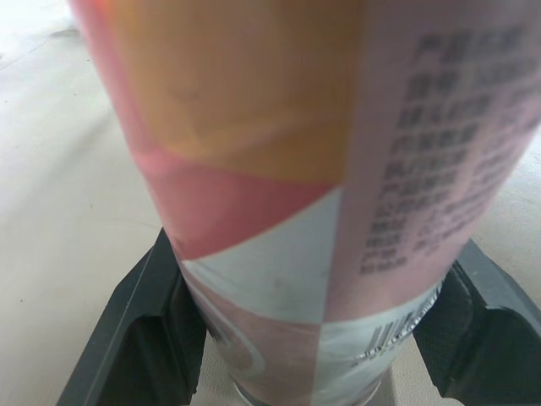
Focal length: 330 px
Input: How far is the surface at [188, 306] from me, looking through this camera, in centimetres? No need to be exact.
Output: ~6 cm
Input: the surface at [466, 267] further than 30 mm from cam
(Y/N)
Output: Y
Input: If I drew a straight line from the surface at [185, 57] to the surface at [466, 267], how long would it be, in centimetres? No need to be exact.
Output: ~6 cm
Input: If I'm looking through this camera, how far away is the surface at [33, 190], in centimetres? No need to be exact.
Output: ~14 cm
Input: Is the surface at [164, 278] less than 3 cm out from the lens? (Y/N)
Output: N
